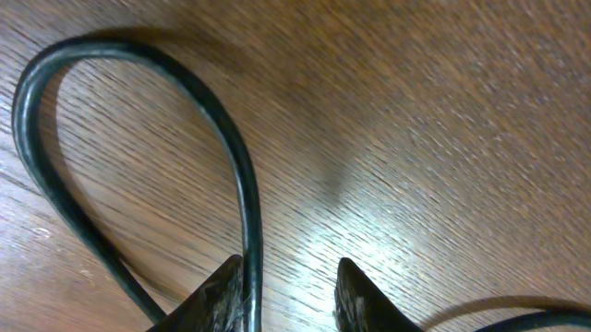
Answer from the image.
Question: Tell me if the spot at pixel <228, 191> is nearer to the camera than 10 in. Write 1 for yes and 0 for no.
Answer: 1

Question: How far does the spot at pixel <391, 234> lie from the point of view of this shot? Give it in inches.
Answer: 4.4 in

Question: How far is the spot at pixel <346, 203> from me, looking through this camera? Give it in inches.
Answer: 4.2 in

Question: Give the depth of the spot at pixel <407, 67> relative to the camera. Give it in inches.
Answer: 3.3 in

